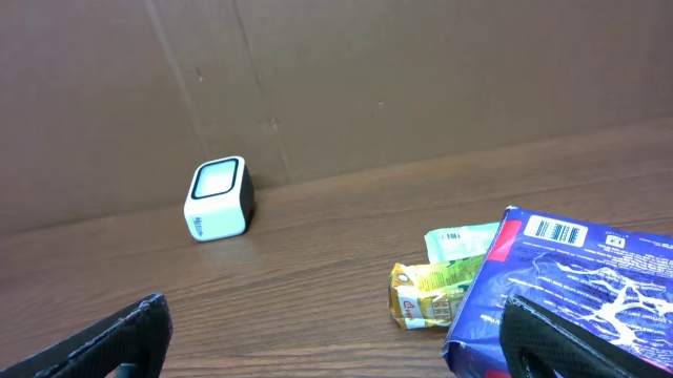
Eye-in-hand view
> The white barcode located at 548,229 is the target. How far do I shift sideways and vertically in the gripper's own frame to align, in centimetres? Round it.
right: 14 cm, down: 5 cm
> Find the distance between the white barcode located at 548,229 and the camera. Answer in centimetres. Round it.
approx. 22 cm
